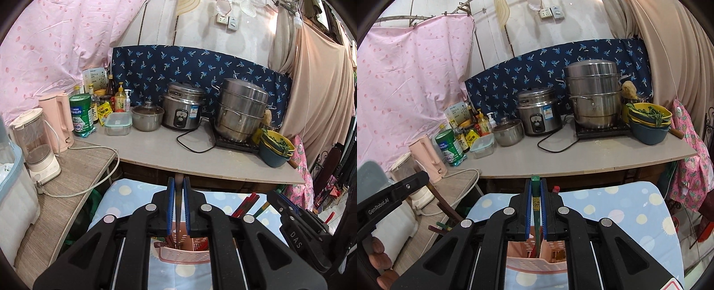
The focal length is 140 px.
Of the point at (452,98) and the point at (630,180), which lies nearer to the camera?
point at (630,180)

Give me the depth of the point at (638,187). I need it in meters. Number only.
0.355

what's the real distance the point at (630,180) to the point at (580,155)
I need it in meters. Number only.
0.348

Find the real distance, not the image one, between the point at (470,199) and the point at (532,89). I need it in meters. Number only.
0.687

Does the point at (470,199) fall at a range of less than 0.31 m from the camera?
no

